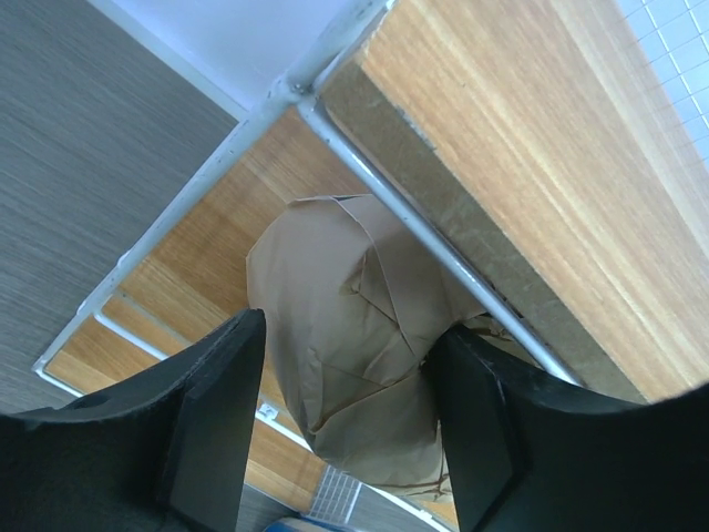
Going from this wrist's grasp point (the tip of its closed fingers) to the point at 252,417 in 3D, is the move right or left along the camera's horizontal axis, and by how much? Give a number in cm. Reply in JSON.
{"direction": "left", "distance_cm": 2.8}

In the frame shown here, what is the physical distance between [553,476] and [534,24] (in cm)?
10.3

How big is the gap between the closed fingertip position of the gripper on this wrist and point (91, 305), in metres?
0.114

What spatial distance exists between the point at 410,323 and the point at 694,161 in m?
0.192

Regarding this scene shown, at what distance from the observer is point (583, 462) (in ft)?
0.177

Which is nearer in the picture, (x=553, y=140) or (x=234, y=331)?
(x=553, y=140)

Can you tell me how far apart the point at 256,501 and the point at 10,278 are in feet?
1.005

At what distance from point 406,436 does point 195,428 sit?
0.206 feet

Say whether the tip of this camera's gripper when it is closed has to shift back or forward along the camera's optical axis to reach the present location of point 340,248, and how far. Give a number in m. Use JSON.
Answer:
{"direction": "back", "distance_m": 0.021}

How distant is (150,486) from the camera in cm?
6.6

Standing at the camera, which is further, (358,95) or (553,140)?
(553,140)

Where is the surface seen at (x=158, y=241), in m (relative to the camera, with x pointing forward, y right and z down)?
(0.201, -0.091, -0.013)

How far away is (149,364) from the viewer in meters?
0.399

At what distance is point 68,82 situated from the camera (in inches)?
16.87

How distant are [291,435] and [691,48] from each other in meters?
0.449

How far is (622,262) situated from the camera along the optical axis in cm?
10.3

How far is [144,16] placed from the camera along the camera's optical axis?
492 mm

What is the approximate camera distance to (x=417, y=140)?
0.063 metres

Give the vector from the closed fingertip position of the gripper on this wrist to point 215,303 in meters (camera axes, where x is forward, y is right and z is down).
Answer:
(0.064, -0.065, -0.001)

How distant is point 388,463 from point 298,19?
463 millimetres

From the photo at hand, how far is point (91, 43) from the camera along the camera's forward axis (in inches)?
17.83

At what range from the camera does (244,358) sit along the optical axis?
0.122 m

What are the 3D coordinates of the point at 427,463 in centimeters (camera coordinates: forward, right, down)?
(12.7, 2.1, 5.7)

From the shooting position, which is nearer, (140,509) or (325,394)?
(140,509)

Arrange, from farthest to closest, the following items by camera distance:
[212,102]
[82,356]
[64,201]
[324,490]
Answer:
[212,102] > [324,490] > [64,201] > [82,356]

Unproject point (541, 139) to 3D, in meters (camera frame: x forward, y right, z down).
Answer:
(0.090, 0.039, -0.027)

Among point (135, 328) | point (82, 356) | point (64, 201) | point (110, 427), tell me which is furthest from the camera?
point (64, 201)
